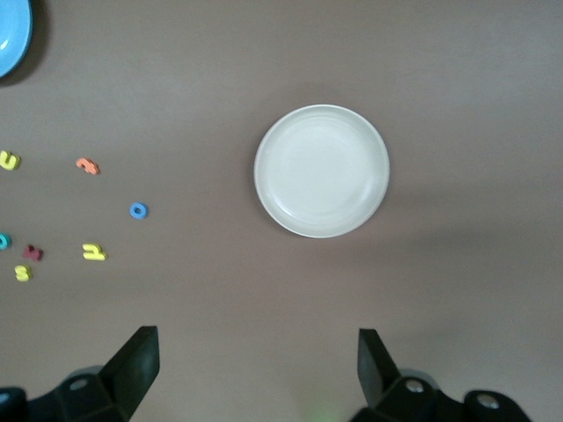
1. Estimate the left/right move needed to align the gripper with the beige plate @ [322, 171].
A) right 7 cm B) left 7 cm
A
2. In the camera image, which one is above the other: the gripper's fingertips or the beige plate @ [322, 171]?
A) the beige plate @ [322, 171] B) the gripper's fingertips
A
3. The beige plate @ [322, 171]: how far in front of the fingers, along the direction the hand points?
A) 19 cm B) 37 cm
B
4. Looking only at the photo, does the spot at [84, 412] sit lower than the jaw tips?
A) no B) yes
B
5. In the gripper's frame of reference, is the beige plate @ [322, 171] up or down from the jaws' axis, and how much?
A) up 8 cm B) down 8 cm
A
